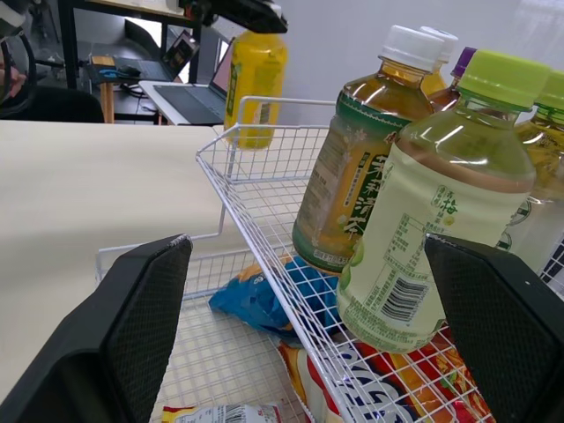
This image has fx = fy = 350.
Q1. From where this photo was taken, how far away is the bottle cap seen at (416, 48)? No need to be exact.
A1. I'd say 17 cm.

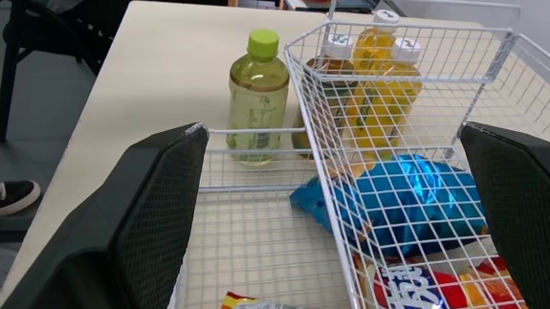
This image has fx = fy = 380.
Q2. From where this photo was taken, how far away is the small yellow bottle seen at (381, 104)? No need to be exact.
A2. I'd say 41 cm.

